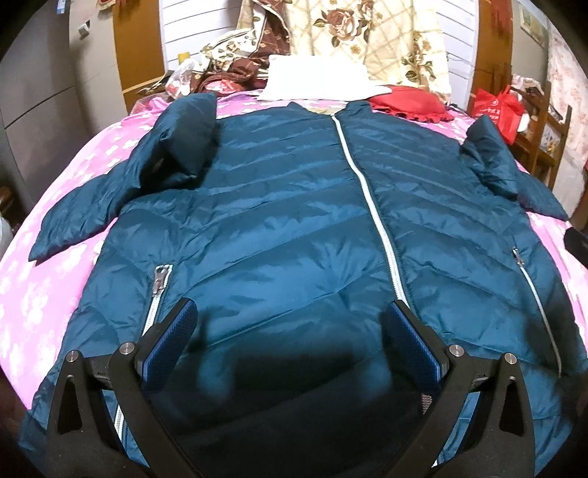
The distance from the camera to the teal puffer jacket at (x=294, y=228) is 16.7 cm.
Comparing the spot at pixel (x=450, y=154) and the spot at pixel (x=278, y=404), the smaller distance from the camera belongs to the spot at pixel (x=278, y=404).
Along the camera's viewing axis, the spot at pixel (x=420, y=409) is 7.7 cm out.
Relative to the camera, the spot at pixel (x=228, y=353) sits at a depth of 10.6 cm.
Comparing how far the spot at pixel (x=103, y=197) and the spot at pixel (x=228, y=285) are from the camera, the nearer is the spot at pixel (x=228, y=285).
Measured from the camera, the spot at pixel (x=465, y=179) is 25.2 cm away.
